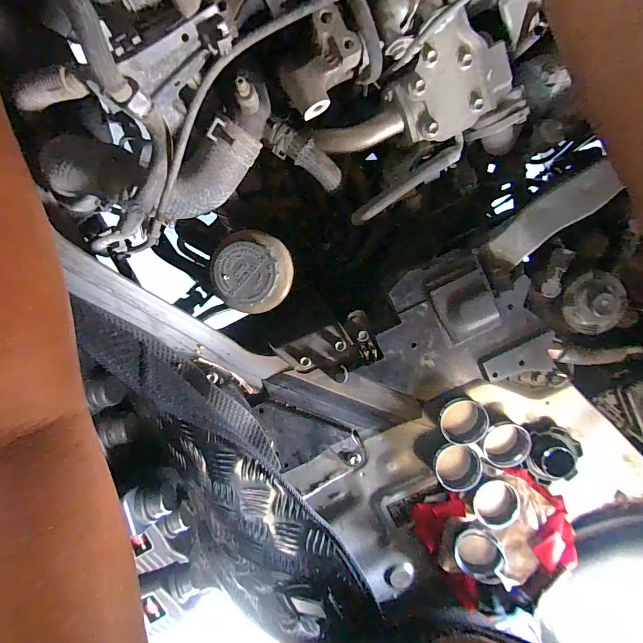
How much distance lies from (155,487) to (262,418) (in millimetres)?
229

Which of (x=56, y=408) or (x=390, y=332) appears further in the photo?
(x=390, y=332)

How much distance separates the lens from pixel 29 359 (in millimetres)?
168

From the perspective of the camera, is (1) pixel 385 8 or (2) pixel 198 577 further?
(2) pixel 198 577

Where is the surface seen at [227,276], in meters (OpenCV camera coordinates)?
(-0.095, -0.045, 0.366)

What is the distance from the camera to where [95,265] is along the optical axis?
330mm

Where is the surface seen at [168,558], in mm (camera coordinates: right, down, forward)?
(-240, 372, 568)

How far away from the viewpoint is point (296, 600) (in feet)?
1.474

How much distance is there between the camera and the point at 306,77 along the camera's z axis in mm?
308

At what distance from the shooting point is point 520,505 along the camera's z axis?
405mm

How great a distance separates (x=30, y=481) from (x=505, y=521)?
44.7 cm

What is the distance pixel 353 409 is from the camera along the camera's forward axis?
0.402 metres

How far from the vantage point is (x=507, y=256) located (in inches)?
15.30

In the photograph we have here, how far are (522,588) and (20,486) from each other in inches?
18.97

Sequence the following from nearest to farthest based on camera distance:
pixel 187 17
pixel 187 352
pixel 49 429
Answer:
pixel 49 429
pixel 187 17
pixel 187 352

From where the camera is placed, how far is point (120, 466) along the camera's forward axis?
0.531 meters

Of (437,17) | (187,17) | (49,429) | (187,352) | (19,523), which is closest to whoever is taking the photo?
(19,523)

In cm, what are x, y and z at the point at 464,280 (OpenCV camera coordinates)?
(14.6, -4.2, 36.9)

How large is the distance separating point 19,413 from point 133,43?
271mm

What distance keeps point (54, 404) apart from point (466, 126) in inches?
15.90

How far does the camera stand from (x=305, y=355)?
1.283 ft

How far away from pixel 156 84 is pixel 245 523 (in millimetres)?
454

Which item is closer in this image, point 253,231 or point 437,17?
point 437,17
